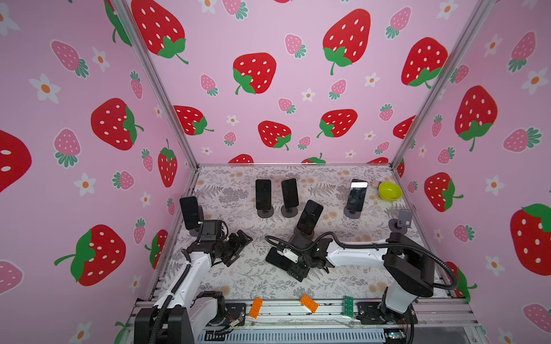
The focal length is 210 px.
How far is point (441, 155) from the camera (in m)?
0.90
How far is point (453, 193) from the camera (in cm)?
83.4
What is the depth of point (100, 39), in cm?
67.9
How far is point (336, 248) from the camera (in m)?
0.60
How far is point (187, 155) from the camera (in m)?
1.18
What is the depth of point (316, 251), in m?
0.64
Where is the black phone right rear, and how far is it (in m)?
(358, 189), 0.958 m
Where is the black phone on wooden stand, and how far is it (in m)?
(307, 220), 1.022 m
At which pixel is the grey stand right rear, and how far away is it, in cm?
(352, 214), 102.2 cm
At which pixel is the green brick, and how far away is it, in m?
(348, 301), 0.768 m
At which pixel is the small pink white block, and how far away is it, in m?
(375, 183), 1.120 m
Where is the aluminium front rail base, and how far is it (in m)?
(244, 320), 0.735 m
